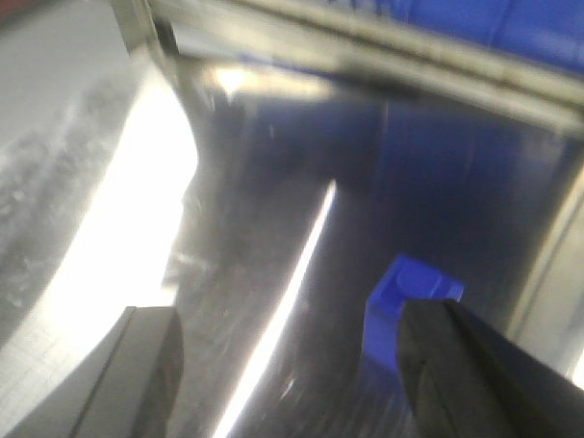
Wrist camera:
Say how much deeper the surface at (330, 34) sits than the surface at (32, 236).
Answer: 0.140 m.
Tell me how far into the scene the surface at (314, 85) sits, measured from the camera.
Answer: 0.609 m.
Along the optical axis, what's the offset from the surface at (249, 360) to the surface at (241, 77)?
Answer: 0.240 m.
Along the viewing direction, how far away is the surface at (258, 110)?
Answer: 0.556 m.
Tell me the distance from the viewpoint to the surface at (276, 125).
Answer: 0.554 m.
